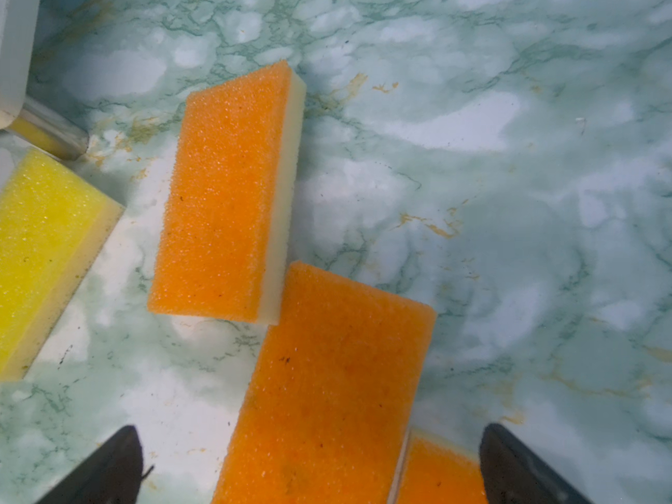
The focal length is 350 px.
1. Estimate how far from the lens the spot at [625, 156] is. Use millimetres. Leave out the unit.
166
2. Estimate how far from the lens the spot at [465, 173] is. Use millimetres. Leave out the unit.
177
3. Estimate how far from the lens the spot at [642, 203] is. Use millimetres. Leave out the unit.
162
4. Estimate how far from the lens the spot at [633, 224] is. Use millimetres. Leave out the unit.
160
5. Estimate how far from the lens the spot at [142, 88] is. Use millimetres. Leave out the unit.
223
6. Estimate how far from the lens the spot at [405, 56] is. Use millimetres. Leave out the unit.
195
